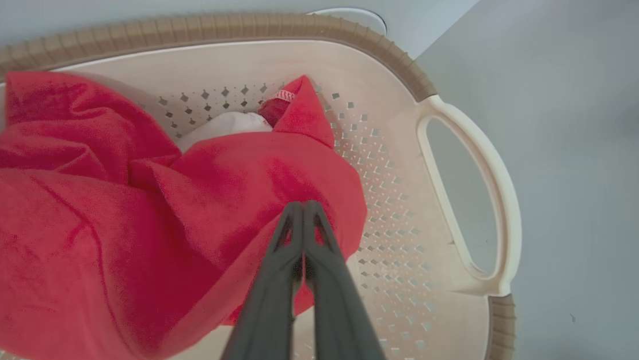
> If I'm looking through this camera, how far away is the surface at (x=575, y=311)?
0.370 meters
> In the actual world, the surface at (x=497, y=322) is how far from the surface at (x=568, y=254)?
0.338 meters
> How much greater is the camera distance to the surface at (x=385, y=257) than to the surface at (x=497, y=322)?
0.056 meters
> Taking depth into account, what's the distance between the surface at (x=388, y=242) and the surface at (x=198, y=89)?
0.153 meters
